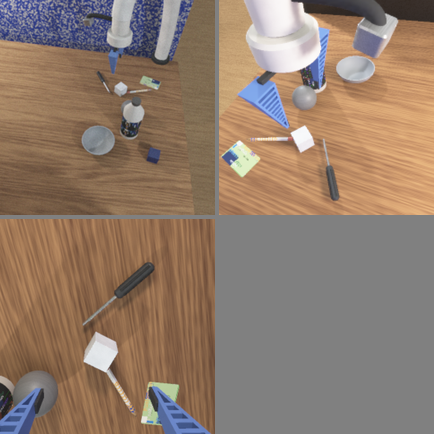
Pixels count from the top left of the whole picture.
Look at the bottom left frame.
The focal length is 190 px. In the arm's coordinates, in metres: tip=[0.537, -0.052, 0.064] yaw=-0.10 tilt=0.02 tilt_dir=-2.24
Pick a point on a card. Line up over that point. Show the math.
Card: pixel (148, 408)
Spot straight below the gripper: (96, 329)
Gap right in the picture: about 0.090 m
Gap up in the picture: about -0.149 m
Picture right, in the arm's axes = (cos(yaw), sin(yaw)) = (cos(-0.10), sin(-0.10)) = (0.995, -0.100)
Picture up, in the arm's axes = (-sin(yaw), cos(yaw)) = (0.100, 0.995)
Move = gap right * picture right + gap up * picture up = 0.090 * (0.995, -0.100) + (-0.149) * (0.100, 0.995) = (0.075, -0.157) m
Target = tip + move = (0.537, -0.052) + (0.075, -0.157) = (0.612, -0.209) m
Length of the move = sqrt(0.075^2 + (-0.157)^2) = 0.174 m
Lined up already (within 0.02 m)? 0.174 >= 0.02, so no
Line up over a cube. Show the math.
Cube: pixel (101, 352)
Spot straight below the gripper: (96, 329)
Gap right in the picture: about 0.006 m
Gap up in the picture: about -0.020 m
Picture right, in the arm's axes = (cos(yaw), sin(yaw)) = (cos(-0.10), sin(-0.10)) = (0.995, -0.100)
Picture up, in the arm's axes = (-sin(yaw), cos(yaw)) = (0.100, 0.995)
Move = gap right * picture right + gap up * picture up = 0.006 * (0.995, -0.100) + (-0.020) * (0.100, 0.995) = (0.004, -0.021) m
Target = tip + move = (0.537, -0.052) + (0.004, -0.021) = (0.541, -0.073) m
Length of the move = sqrt(0.004^2 + (-0.021)^2) = 0.021 m
Lined up already (within 0.02 m)? 0.021 >= 0.02, so no
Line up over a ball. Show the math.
Ball: pixel (37, 382)
Spot straight below the gripper: (96, 329)
Gap right in the picture: about -0.085 m
Gap up in the picture: about -0.062 m
Picture right, in the arm's axes = (cos(yaw), sin(yaw)) = (cos(-0.10), sin(-0.10)) = (0.995, -0.100)
Picture up, in the arm's axes = (-sin(yaw), cos(yaw)) = (0.100, 0.995)
Move = gap right * picture right + gap up * picture up = -0.085 * (0.995, -0.100) + (-0.062) * (0.100, 0.995) = (-0.091, -0.053) m
Target = tip + move = (0.537, -0.052) + (-0.091, -0.053) = (0.446, -0.105) m
Length of the move = sqrt((-0.091)^2 + (-0.053)^2) = 0.105 m
Lined up already (within 0.02 m)? 0.105 >= 0.02, so no
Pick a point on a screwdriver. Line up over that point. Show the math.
Screwdriver: pixel (127, 286)
Spot straight below the gripper: (96, 329)
Gap right in the picture: about 0.044 m
Gap up in the picture: about 0.072 m
Picture right, in the arm's axes = (cos(yaw), sin(yaw)) = (cos(-0.10), sin(-0.10)) = (0.995, -0.100)
Picture up, in the arm's axes = (-sin(yaw), cos(yaw)) = (0.100, 0.995)
Move = gap right * picture right + gap up * picture up = 0.044 * (0.995, -0.100) + 0.072 * (0.100, 0.995) = (0.051, 0.067) m
Target = tip + move = (0.537, -0.052) + (0.051, 0.067) = (0.588, 0.015) m
Length of the move = sqrt(0.051^2 + 0.067^2) = 0.084 m
Lined up already (within 0.02 m)? 0.084 >= 0.02, so no
